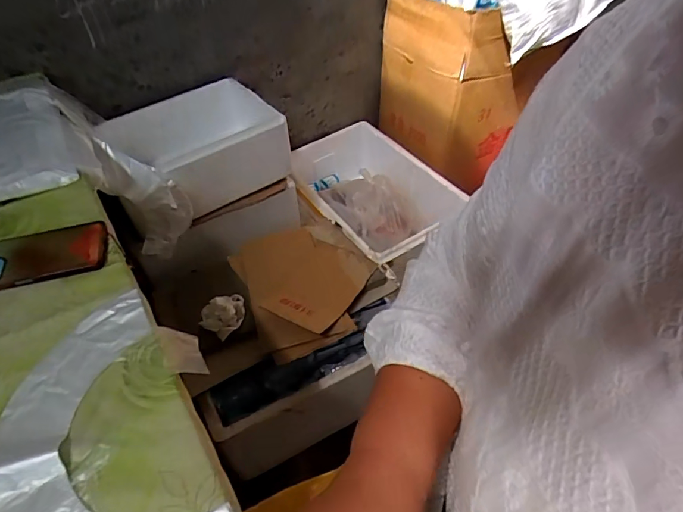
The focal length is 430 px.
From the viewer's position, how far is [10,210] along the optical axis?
1.753 feet

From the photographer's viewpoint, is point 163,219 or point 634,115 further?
point 163,219

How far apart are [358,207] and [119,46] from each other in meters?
0.70

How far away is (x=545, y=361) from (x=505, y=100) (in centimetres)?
124.7

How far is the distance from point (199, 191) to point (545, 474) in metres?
0.82

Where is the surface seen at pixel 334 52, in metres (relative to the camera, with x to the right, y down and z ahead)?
(-0.022, -0.593, 1.260)

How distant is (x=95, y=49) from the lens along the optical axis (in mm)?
804

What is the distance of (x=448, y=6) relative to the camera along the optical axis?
1111 millimetres

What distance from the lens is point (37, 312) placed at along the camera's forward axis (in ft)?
1.45

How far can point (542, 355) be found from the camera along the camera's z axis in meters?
0.21

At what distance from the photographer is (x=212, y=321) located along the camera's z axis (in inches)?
30.88

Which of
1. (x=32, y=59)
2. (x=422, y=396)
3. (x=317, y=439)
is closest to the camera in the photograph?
(x=422, y=396)

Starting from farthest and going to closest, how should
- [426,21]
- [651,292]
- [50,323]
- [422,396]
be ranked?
[426,21] → [50,323] → [422,396] → [651,292]

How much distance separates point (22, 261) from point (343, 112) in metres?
1.15

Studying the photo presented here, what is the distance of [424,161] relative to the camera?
4.420 feet

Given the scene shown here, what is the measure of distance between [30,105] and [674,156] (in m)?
0.82

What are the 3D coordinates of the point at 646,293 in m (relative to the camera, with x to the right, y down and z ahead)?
(0.116, 0.014, 0.174)

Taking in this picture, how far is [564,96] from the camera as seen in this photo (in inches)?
8.61

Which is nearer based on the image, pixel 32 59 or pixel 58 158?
pixel 58 158

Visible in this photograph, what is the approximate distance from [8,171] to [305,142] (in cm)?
95.4

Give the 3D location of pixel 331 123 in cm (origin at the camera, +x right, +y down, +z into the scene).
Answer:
(-3.6, -44.1, 144.3)

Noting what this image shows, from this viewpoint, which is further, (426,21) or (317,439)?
(426,21)

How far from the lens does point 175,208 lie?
0.83m
